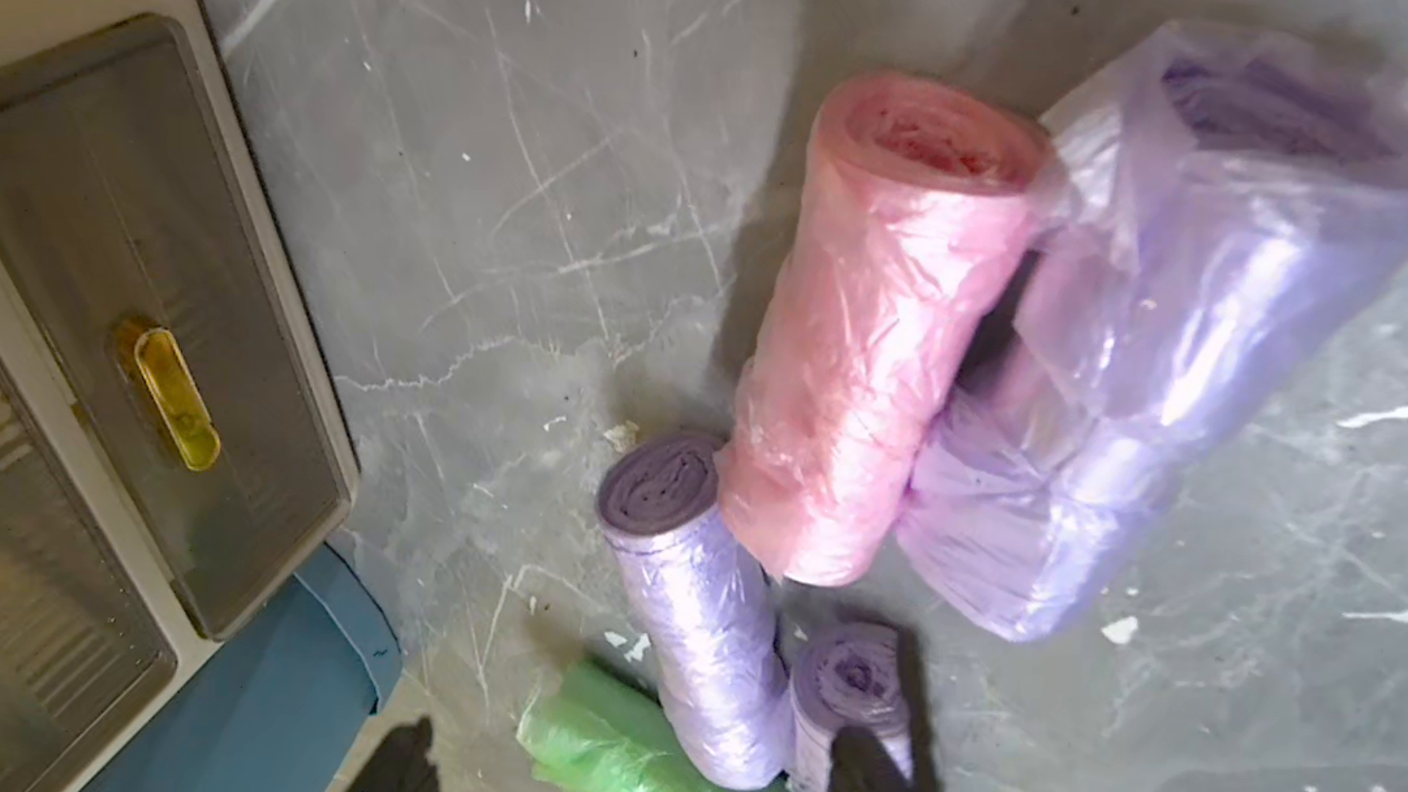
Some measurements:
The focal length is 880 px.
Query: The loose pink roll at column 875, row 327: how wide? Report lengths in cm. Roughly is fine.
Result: 3 centimeters
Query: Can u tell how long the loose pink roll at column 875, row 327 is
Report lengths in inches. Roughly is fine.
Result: 4 inches
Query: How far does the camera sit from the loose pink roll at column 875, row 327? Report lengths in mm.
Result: 147 millimeters
